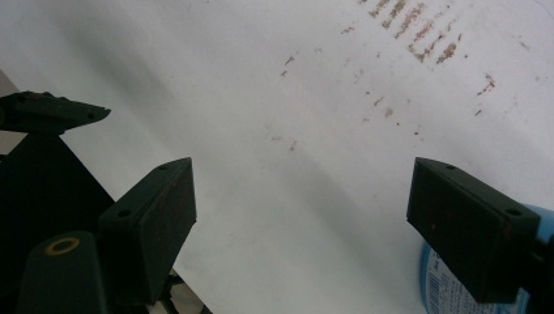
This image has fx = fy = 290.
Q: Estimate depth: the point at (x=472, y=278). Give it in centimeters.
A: 7.3
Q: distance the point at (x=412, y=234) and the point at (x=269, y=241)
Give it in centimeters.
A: 9.5
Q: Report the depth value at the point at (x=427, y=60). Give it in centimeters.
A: 18.9
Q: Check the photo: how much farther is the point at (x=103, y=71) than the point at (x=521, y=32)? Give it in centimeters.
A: 3.1
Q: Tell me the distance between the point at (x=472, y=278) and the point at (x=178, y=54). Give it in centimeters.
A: 21.1
